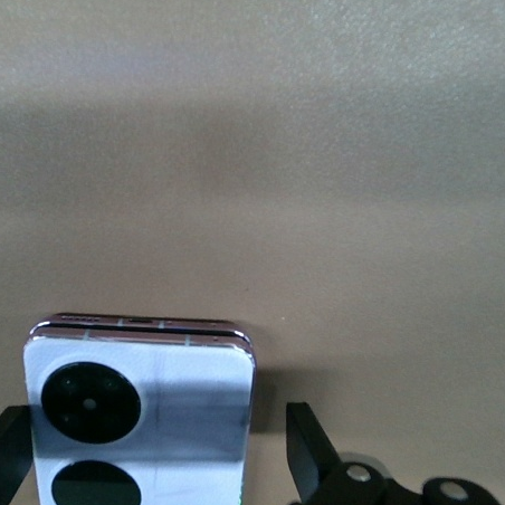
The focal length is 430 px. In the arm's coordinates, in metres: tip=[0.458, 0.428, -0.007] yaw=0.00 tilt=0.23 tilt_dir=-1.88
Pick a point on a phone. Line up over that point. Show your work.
Phone: at (142, 400)
Going straight down, the gripper lands at: (159, 411)
Offset right in the image ≈ -0.001 m
Offset up in the image ≈ 0.023 m
Image right, in the arm's axes = (cos(yaw), sin(yaw)) = (cos(0.00), sin(0.00)) = (1.000, 0.000)
Image up, in the arm's axes = (-sin(yaw), cos(yaw)) = (0.000, 1.000)
Move = offset right × image right + offset up × image up = -0.001 × (1.000, 0.000) + 0.023 × (0.000, 1.000) = (-0.001, 0.023) m
Target = tip + move = (0.458, 0.428) + (-0.001, 0.023) = (0.457, 0.451) m
Length of the move = √((-0.001)² + 0.023²) = 0.023 m
Lined up before moving (within 0.02 m)? 0.023 ≥ 0.02, so no
